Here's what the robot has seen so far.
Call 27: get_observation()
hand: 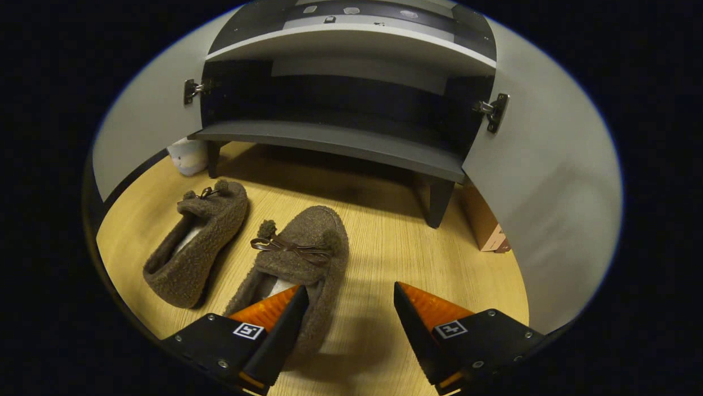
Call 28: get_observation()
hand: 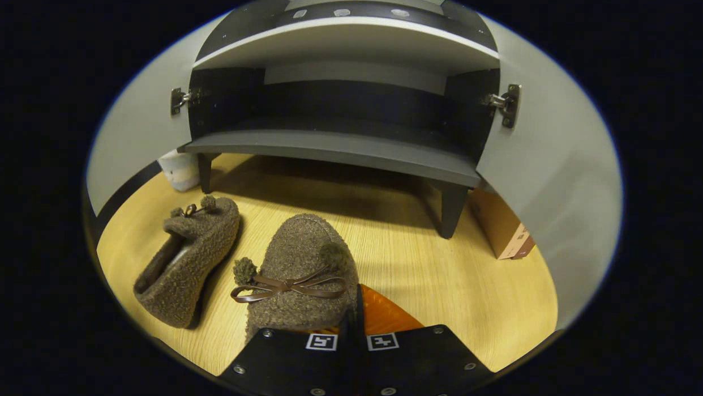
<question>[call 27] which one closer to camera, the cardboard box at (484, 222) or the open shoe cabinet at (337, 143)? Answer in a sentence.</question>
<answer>Comparing the cardboard box at (484, 222) with the open shoe cabinet at (337, 143), the nearer to the camera is the open shoe cabinet.</answer>
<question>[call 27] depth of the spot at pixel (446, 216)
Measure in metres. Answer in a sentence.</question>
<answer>The spot at pixel (446, 216) has a depth from the camera of 0.320 metres.</answer>
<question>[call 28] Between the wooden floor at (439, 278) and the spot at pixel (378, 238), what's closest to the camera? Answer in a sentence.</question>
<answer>When the wooden floor at (439, 278) and the spot at pixel (378, 238) are compared by distance to the camera, the closer is the wooden floor at (439, 278).</answer>
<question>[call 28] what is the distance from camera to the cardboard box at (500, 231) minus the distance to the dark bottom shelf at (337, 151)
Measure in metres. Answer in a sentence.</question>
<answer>Seen from the camera, the cardboard box at (500, 231) lies further off than the dark bottom shelf at (337, 151) by about 0.039 metres.</answer>
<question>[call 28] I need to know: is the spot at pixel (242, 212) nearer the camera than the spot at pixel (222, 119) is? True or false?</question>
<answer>true</answer>
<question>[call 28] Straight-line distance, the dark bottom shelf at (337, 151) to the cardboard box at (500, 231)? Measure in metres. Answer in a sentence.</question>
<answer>The segment joining the dark bottom shelf at (337, 151) and the cardboard box at (500, 231) has a length of 0.286 metres.</answer>
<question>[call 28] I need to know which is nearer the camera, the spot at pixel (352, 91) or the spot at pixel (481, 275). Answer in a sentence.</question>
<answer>Of the spot at pixel (352, 91) and the spot at pixel (481, 275), the one in front from the camera's view is the spot at pixel (481, 275).</answer>
